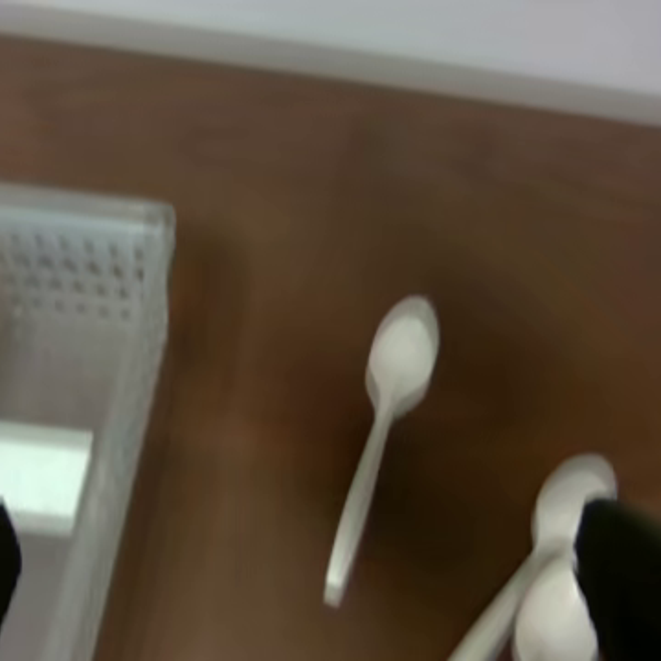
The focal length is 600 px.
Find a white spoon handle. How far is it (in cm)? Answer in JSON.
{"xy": [357, 505], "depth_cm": 31.5}
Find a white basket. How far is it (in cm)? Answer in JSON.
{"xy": [6, 331], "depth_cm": 34.9}
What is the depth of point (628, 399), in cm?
35.6
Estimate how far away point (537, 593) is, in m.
0.296
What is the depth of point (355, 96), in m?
0.471
